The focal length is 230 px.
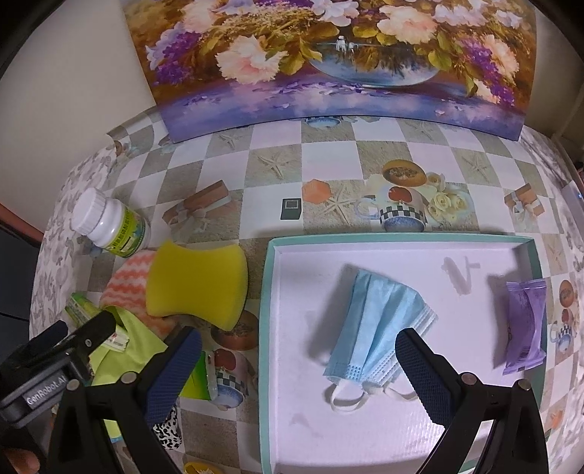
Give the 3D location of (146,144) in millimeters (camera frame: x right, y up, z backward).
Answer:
(-269, 179, -349)

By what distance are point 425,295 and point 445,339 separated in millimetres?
47

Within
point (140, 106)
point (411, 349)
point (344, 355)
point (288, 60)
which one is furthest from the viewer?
point (140, 106)

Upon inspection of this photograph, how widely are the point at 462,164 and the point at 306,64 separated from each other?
233 mm

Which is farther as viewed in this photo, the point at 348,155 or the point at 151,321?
the point at 348,155

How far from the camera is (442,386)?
55mm

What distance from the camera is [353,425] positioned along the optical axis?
147 mm

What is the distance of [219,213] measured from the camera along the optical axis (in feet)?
0.832

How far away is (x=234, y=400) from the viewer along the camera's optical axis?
0.570 ft

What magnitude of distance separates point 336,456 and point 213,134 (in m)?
0.426

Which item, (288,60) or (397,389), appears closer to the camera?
(397,389)

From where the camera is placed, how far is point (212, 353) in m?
0.187

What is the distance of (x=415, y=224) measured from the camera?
0.212 meters

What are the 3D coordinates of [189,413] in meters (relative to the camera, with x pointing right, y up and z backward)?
(-0.109, -0.179, -0.171)

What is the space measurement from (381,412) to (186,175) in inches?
14.00

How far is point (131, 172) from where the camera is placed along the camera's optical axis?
1.074 feet

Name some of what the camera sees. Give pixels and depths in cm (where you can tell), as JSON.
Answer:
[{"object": "blue face mask", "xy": [375, 326], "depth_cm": 15.7}, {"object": "purple sachet", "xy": [524, 326]}, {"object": "tray", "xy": [268, 333], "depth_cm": 17.4}]

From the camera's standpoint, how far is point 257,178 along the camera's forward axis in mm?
264
